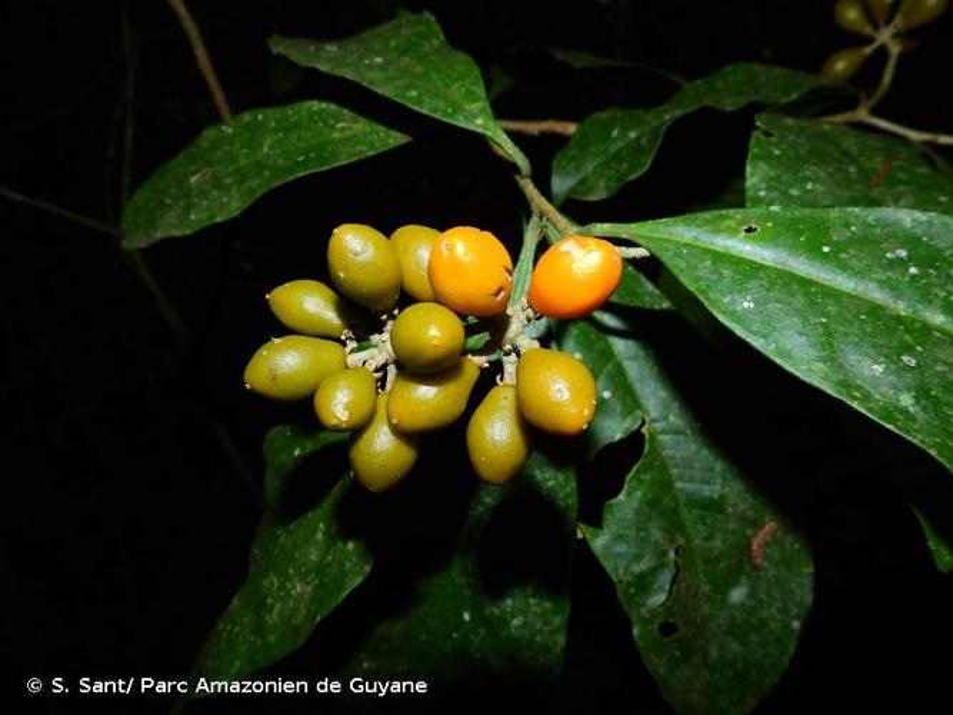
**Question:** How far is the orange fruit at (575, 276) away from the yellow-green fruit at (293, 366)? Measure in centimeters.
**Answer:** roughly 5.3cm

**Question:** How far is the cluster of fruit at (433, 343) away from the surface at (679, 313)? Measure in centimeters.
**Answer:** roughly 10.0cm

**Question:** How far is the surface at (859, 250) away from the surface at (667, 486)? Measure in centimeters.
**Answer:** roughly 8.0cm

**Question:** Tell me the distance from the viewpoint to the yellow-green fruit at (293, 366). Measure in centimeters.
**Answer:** roughly 15.0cm

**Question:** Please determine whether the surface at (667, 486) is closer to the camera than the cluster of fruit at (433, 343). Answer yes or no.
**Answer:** no

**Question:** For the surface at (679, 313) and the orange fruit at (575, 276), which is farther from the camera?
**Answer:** the surface at (679, 313)

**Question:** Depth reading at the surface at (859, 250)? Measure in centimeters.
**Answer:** roughly 15.9cm

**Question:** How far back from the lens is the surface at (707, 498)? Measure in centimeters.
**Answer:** roughly 21.1cm

